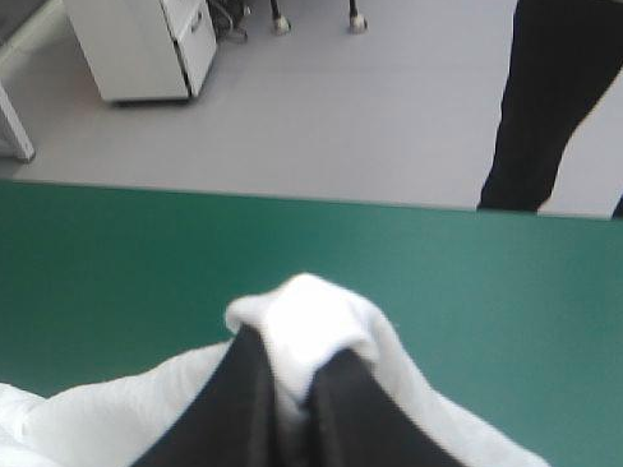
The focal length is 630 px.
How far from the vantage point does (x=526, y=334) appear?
2.221 ft

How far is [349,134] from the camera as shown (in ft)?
7.273

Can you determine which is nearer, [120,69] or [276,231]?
[276,231]

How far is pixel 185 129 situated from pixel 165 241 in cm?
161.4

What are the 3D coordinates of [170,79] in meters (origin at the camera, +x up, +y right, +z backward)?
(0.607, -0.557, -2.433)

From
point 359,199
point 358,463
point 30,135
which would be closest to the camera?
point 358,463

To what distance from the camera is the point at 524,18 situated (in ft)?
3.837

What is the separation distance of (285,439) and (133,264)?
74.3cm

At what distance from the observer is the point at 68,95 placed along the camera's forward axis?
8.742 feet

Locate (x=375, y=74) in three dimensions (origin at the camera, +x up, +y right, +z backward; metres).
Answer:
(0.626, 0.254, -2.465)

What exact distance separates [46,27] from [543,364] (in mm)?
3191

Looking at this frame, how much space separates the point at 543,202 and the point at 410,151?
2.141 feet

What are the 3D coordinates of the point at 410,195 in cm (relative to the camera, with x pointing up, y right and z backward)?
(11.7, 30.3, -195.6)

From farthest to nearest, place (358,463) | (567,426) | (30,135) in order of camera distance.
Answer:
(30,135) > (567,426) > (358,463)

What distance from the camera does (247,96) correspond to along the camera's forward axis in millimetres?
2479

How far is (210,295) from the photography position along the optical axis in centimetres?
76.0

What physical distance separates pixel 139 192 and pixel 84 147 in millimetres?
1608

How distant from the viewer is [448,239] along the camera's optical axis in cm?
77.8

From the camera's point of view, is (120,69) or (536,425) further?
(120,69)

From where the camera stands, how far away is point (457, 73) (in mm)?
2396

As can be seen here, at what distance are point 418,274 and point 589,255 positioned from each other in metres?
0.190

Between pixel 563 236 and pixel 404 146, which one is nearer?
pixel 563 236

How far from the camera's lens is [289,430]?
10.1 cm
